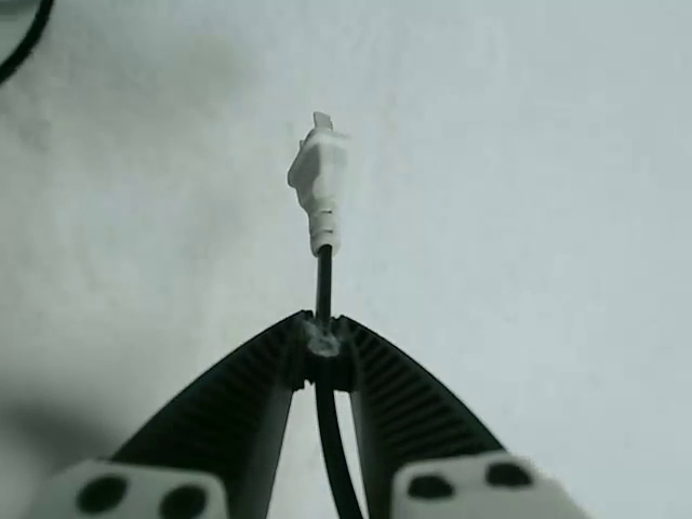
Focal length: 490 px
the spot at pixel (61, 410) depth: 25 cm
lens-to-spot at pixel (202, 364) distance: 25 cm
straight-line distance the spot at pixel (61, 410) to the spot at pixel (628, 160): 32 cm
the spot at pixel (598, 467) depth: 29 cm
